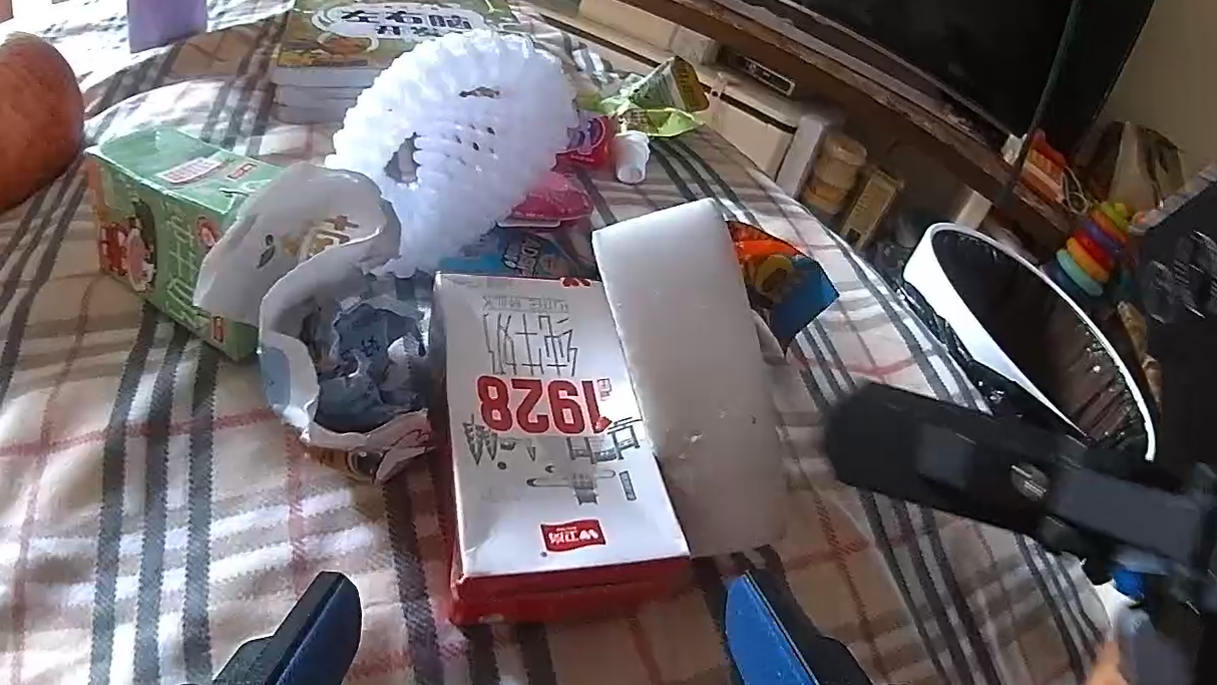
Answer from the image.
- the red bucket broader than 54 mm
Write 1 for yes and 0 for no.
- I don't see a red bucket.
- Check whether the camera can see a white foam block. Write 1 for yes and 0 for no.
- 1
